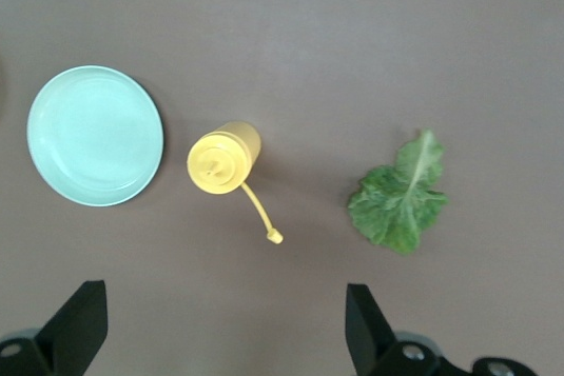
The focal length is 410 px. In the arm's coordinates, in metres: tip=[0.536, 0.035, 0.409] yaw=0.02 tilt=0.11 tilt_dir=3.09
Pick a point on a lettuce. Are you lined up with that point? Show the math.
Lettuce: pixel (401, 200)
Spot straight below the gripper: (278, 155)
Gap right in the image ≈ 0.165 m
Gap up in the image ≈ -0.059 m
Image right, in the arm's axes = (cos(yaw), sin(yaw)) = (cos(0.02), sin(0.02)) = (1.000, 0.020)
Image up, in the arm's axes = (-sin(yaw), cos(yaw)) = (-0.020, 1.000)
Move = gap right × image right + gap up × image up = 0.165 × (1.000, 0.020) + (-0.059) × (-0.020, 1.000) = (0.166, -0.056) m
New position = tip + move = (0.536, 0.035) + (0.166, -0.056) = (0.702, -0.021) m
Distance to move = √(0.166² + (-0.056)²) = 0.175 m
Lined up (within 0.02 m)? 0.175 ≥ 0.02, so no
